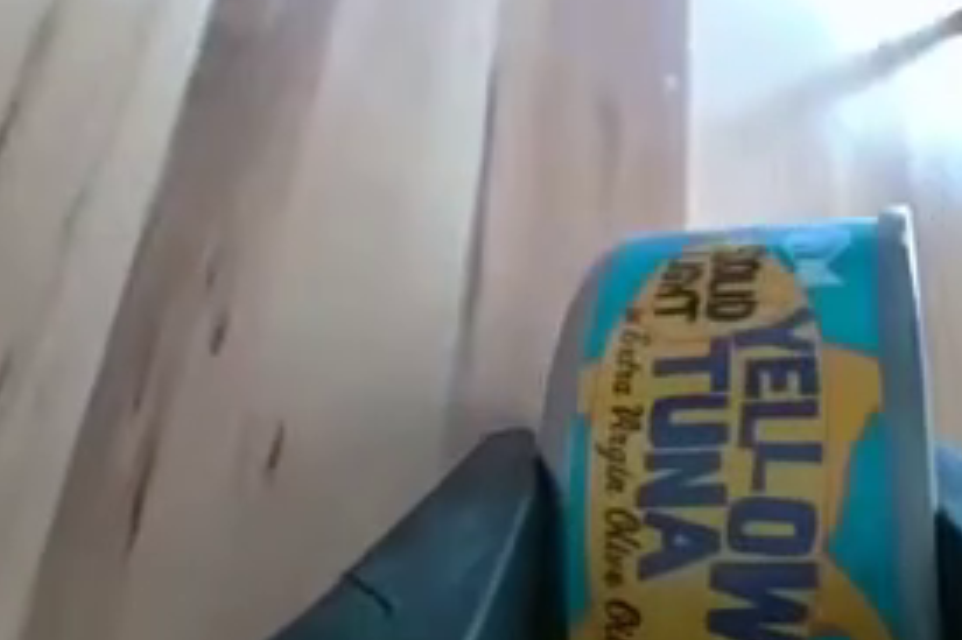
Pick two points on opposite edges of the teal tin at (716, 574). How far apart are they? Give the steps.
True size: about 2.9 cm
Opposite edges: (566, 582), (933, 563)
Size in the image = sqrt((933 - 566)^2 + (582 - 563)^2) = 367 px
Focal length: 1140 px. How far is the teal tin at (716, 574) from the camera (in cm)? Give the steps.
Distance = focal length * true size / size in the image = 1140 * 2.9 / 367 = 9.0 cm
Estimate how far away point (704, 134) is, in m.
0.219
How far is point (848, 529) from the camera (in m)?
0.087
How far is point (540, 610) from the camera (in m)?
0.087
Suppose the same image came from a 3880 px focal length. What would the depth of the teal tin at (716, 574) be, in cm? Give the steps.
Distance = focal length * true size / size in the image = 3880 * 2.9 / 367 = 30.7 cm
